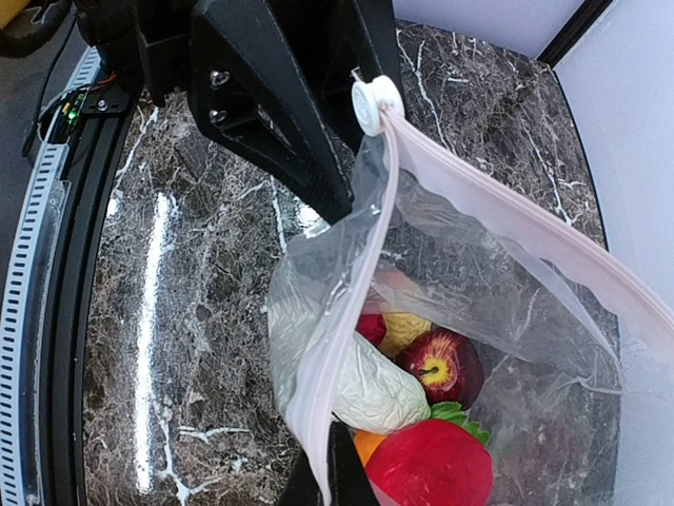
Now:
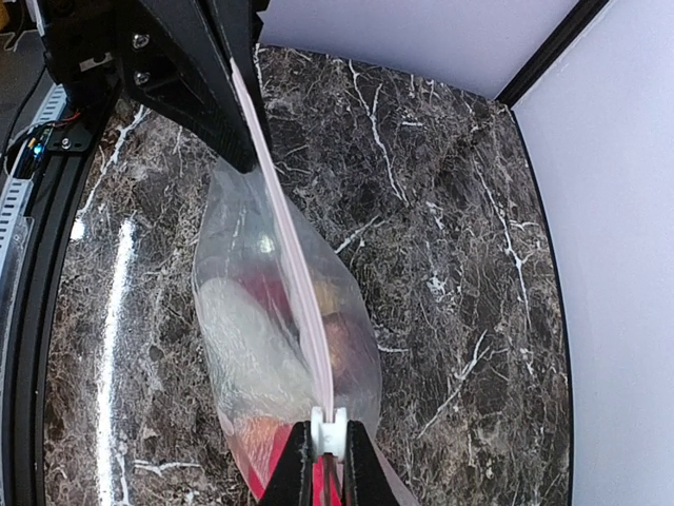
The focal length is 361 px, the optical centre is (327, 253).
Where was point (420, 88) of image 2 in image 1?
[463, 45]
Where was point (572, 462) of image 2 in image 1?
[618, 429]
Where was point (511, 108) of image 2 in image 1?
[553, 68]
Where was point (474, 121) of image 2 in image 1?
[518, 79]
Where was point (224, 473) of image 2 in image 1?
[275, 438]
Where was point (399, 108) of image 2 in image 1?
[444, 64]
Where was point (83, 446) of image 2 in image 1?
[125, 413]
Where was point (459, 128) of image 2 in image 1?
[504, 85]
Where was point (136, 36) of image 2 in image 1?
moved
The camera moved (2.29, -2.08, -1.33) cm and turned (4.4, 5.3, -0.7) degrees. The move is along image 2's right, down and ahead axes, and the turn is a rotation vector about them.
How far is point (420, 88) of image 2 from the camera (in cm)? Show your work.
Match in image 1: (463, 45)
Lens distortion: too large to triangulate
Depth: about 58.4 cm
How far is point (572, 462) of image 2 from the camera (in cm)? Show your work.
Match in image 1: (618, 429)
Lens distortion: too large to triangulate
Depth: about 41.1 cm
